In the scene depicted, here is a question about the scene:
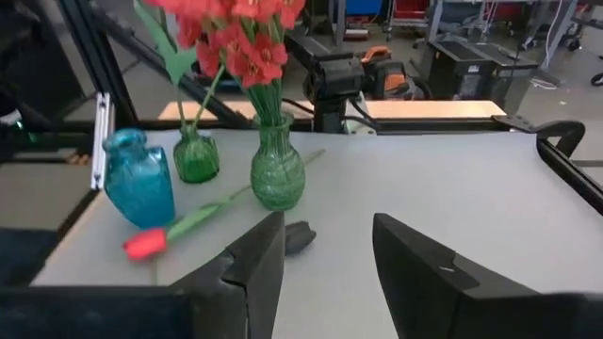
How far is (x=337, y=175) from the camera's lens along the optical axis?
1.560 ft

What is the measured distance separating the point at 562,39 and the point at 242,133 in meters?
4.38

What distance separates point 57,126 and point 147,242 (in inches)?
16.22

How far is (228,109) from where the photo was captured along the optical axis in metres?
0.52

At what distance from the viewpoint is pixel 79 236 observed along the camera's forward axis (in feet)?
1.28

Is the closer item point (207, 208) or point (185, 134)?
point (207, 208)

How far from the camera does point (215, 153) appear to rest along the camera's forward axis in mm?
479

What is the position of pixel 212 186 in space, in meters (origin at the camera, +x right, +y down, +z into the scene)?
(-0.138, 0.024, 0.465)

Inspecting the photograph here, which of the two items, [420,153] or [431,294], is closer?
[431,294]

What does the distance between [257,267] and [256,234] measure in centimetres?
1.9

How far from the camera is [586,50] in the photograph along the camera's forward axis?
3.45 meters

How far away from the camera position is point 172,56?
30.3 cm

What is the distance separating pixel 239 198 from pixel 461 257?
395 millimetres

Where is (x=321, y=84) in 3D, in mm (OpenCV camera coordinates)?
(29, -133, 464)

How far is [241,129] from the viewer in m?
0.54

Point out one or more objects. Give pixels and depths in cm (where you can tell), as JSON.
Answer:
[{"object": "textured green glass vase", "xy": [278, 174]}, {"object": "small green vase", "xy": [196, 154], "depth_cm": 45.2}, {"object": "red tulip", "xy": [146, 242], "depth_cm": 34.5}, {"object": "frilly red blooms", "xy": [239, 34], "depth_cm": 23.5}, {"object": "blue vase", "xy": [139, 184], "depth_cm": 34.5}]

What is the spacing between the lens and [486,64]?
184.2 centimetres

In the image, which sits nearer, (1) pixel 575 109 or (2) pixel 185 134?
(2) pixel 185 134
